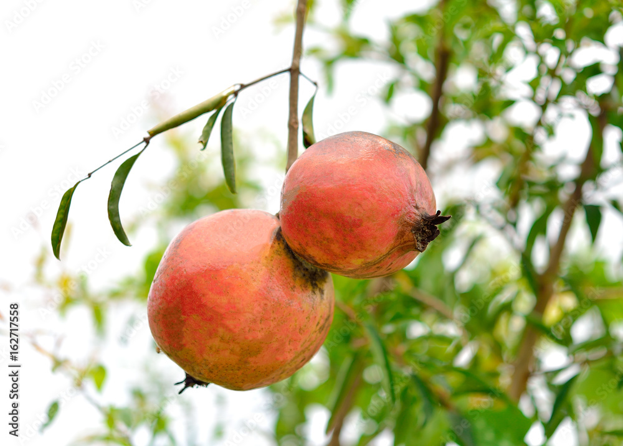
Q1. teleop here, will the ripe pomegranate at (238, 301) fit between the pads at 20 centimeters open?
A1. Yes.

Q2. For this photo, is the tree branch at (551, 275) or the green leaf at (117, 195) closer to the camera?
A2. green leaf

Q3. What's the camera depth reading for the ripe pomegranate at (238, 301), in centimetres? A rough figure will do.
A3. 39

